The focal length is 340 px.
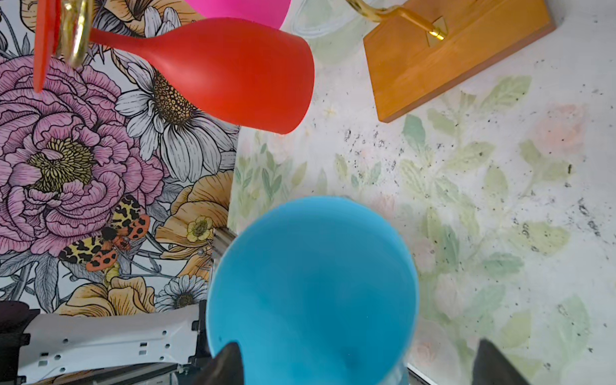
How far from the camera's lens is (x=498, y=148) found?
12.60 inches

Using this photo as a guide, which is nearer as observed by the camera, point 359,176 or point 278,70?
point 278,70

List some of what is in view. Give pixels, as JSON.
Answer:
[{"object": "bowl", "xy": [312, 307]}]

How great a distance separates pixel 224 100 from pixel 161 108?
1.842ft

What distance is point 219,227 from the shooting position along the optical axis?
2.903ft

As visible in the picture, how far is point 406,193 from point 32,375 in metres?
0.49

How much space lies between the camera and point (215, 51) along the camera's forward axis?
24.2 cm

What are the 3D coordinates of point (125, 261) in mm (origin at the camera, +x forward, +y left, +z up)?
(788, 376, -132)

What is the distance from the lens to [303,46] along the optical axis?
0.909 ft

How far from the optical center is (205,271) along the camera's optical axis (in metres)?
0.90

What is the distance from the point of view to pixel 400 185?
421 millimetres

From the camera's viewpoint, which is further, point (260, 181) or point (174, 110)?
point (174, 110)

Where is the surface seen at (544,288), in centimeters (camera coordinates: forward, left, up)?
(28.7, -21.8, -8.4)

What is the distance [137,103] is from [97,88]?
0.219ft

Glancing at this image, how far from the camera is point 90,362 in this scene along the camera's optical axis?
48.9cm

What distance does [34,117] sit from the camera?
649mm

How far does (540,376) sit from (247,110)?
340 mm

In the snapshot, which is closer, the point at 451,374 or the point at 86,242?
the point at 451,374
